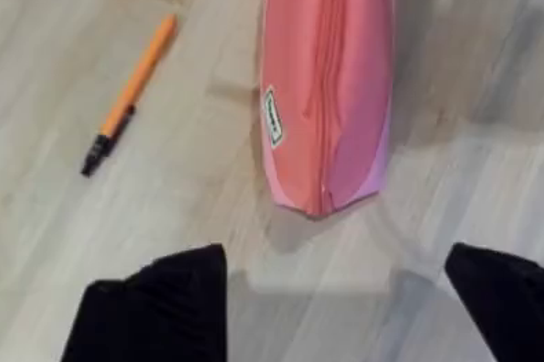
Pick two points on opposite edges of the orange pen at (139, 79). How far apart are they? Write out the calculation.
True size ≈ 14.6 cm
Edges: (85, 176), (176, 15)
Size in pixels = √((176 - 85)² + (176 - 15)²) = 185 px
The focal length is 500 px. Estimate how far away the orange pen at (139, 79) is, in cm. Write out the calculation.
Depth = focal length · true size / size in pixels = 500 · 14.6 / 185 = 39.5 cm
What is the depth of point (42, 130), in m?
0.39
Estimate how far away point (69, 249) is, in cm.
36.6
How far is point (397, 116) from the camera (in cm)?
36.0
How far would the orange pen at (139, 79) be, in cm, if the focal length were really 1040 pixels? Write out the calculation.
Depth = focal length · true size / size in pixels = 1040 · 14.6 / 185 = 82.1 cm
